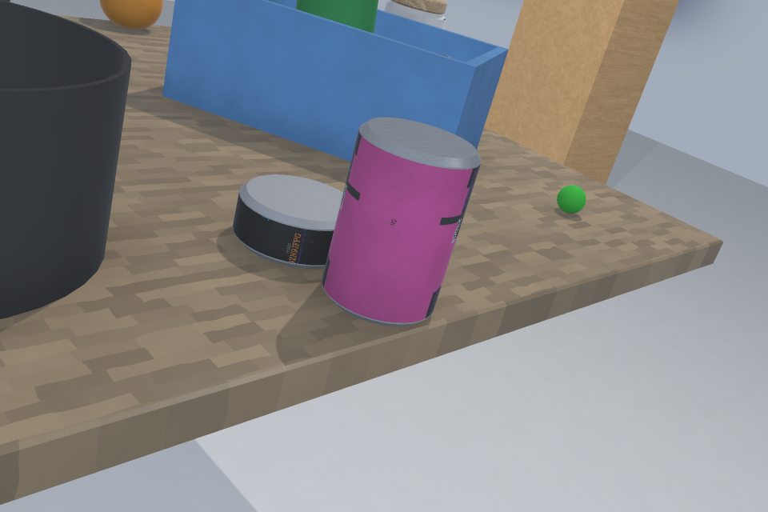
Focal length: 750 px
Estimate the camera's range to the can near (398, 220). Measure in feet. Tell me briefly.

Roughly 1.4 ft from the viewpoint.

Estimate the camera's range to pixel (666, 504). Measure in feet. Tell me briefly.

Roughly 5.1 ft from the viewpoint.

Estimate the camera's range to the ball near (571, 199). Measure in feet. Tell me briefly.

Roughly 2.4 ft from the viewpoint.

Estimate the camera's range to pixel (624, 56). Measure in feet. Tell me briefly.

Roughly 10.0 ft from the viewpoint.

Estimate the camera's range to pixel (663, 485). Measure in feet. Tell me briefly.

Roughly 5.3 ft from the viewpoint.

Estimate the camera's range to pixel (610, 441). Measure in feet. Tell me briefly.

Roughly 5.6 ft from the viewpoint.

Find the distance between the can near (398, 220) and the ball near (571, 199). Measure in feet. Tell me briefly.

Approximately 1.2 ft.

